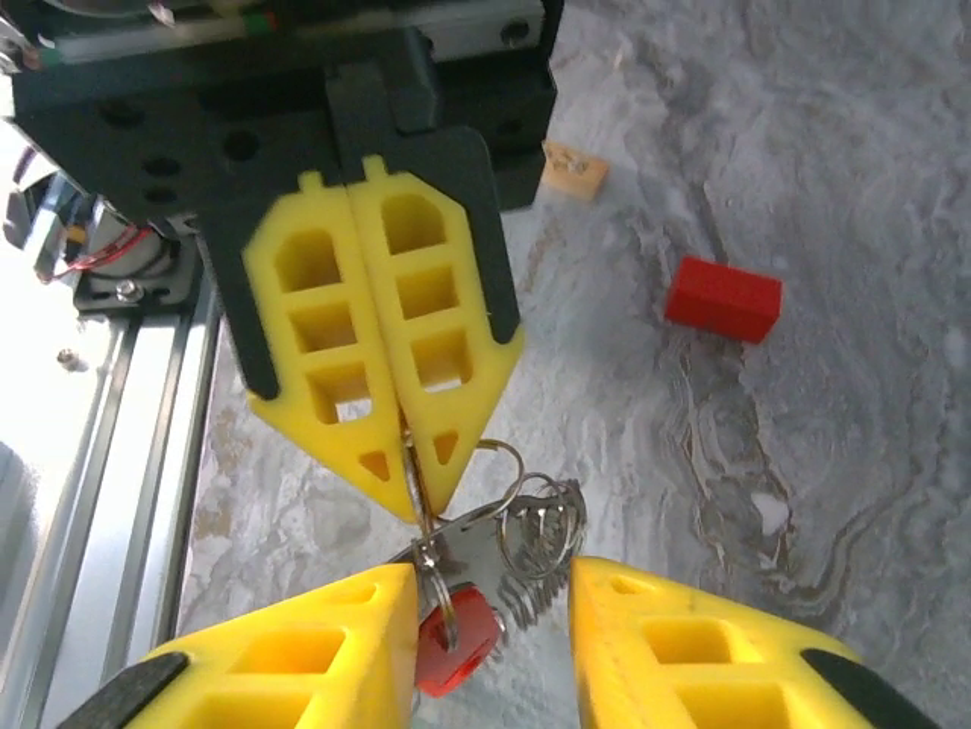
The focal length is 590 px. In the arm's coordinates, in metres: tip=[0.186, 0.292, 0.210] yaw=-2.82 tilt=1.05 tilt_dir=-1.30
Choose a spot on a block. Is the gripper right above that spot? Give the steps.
Block: at (722, 296)
Spot straight below the gripper: (484, 625)
Offset right in the image: about 0.147 m
Offset up in the image: about 0.200 m
Image right, in the arm's axes = (cos(yaw), sin(yaw)) = (cos(-2.82), sin(-2.82)) = (-0.949, -0.316)
Image up, in the arm's axes = (-sin(yaw), cos(yaw)) = (0.316, -0.949)
Move = offset right * image right + offset up * image up = 0.147 * (-0.949, -0.316) + 0.200 * (0.316, -0.949) = (-0.076, -0.236) m
Goal = tip + move = (0.186, 0.292) + (-0.076, -0.236) = (0.110, 0.056) m
Distance to move = sqrt((-0.076)^2 + (-0.236)^2) = 0.248 m
Lined up (within 0.02 m)? 0.248 >= 0.02, so no
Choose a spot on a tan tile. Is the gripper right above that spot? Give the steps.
Tan tile: at (572, 169)
Spot straight below the gripper: (484, 625)
Offset right in the image: about 0.075 m
Offset up in the image: about 0.330 m
Image right, in the arm's axes = (cos(yaw), sin(yaw)) = (cos(-2.82), sin(-2.82)) = (-0.949, -0.316)
Image up, in the arm's axes = (-sin(yaw), cos(yaw)) = (0.316, -0.949)
Move = offset right * image right + offset up * image up = 0.075 * (-0.949, -0.316) + 0.330 * (0.316, -0.949) = (0.033, -0.337) m
Goal = tip + move = (0.186, 0.292) + (0.033, -0.337) = (0.219, -0.045) m
Distance to move = sqrt(0.033^2 + (-0.337)^2) = 0.339 m
Lined up (within 0.02 m)? 0.339 >= 0.02, so no
